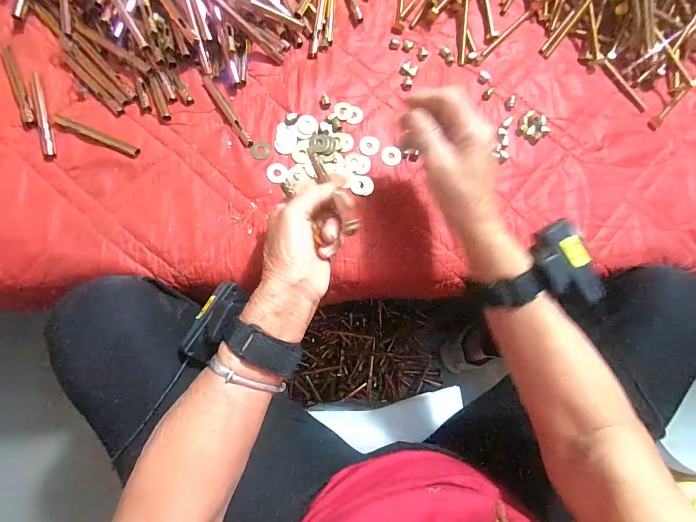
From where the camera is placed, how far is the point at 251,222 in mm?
371

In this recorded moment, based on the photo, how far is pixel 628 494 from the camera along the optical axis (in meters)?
0.23

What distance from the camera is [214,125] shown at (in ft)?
1.24

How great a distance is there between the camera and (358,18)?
41.0cm

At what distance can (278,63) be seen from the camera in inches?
15.62

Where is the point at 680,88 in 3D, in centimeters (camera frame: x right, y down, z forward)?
(42.9, -22.3, 45.1)

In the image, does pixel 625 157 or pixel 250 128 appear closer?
pixel 250 128

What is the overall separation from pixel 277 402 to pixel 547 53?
555 mm

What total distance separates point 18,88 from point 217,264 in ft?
0.88

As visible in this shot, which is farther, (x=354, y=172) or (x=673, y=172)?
(x=673, y=172)

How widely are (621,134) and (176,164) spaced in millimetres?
532

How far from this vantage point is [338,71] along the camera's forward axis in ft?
1.33

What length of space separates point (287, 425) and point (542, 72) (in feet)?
1.78

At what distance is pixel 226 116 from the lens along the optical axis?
0.38 meters

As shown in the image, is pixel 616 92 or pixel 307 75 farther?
pixel 616 92

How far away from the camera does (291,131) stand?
386mm

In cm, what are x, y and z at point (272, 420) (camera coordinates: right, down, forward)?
(-9.2, 19.5, 42.7)

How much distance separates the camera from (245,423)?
27.7 cm

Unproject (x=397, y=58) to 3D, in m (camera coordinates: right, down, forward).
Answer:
(0.059, -0.243, 0.419)

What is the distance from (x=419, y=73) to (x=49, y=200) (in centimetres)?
42.1

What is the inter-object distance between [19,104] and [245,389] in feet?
1.21

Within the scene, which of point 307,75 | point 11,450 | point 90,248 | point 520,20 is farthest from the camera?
point 11,450

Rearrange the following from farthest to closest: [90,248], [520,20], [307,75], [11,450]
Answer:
[11,450] → [520,20] → [307,75] → [90,248]
